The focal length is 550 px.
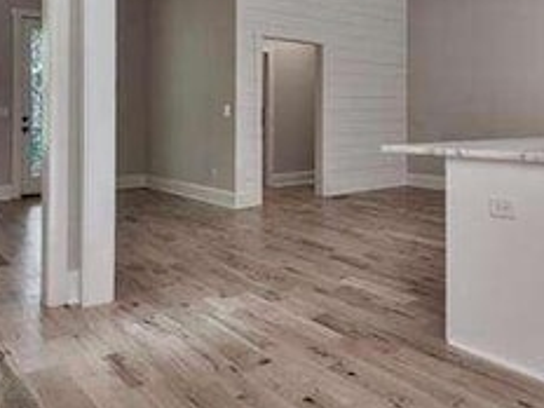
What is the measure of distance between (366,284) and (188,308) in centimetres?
101

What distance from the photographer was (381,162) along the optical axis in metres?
7.31

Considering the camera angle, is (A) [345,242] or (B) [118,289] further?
(A) [345,242]

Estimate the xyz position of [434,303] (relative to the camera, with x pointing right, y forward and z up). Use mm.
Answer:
(918, 3013, -520)

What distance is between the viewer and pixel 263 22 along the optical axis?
608cm

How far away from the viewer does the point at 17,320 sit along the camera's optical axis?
3312mm

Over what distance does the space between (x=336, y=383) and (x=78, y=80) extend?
6.96ft

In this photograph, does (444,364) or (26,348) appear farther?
(26,348)

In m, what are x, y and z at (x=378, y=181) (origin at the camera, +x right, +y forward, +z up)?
(1.50, 7.34, 0.34)

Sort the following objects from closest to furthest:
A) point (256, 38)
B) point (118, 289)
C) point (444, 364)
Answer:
point (444, 364) < point (118, 289) < point (256, 38)

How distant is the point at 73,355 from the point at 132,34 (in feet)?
20.2

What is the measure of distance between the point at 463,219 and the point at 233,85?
13.6 feet

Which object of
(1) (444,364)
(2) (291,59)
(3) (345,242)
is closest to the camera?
(1) (444,364)

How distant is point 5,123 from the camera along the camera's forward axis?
741 cm

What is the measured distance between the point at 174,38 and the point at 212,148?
5.78ft

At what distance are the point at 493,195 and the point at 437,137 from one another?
16.8 ft

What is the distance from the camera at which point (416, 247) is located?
4.23 meters

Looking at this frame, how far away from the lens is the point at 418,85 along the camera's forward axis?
7291mm

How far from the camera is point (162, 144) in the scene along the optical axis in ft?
25.5

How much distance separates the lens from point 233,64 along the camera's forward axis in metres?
6.05

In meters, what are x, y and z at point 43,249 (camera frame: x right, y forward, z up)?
(-1.18, 3.49, -0.19)

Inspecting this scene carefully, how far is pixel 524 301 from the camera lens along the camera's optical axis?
2180mm

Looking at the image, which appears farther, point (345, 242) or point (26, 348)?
point (345, 242)
